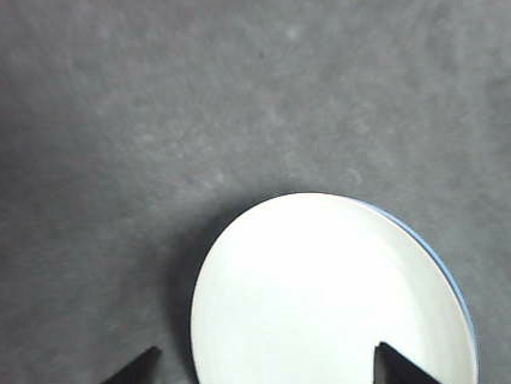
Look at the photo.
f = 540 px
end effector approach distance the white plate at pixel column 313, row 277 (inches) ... 9.6
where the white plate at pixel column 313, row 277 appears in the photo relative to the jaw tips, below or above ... above
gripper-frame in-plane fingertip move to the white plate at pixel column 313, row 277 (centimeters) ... right: 3.0; down: 9.6
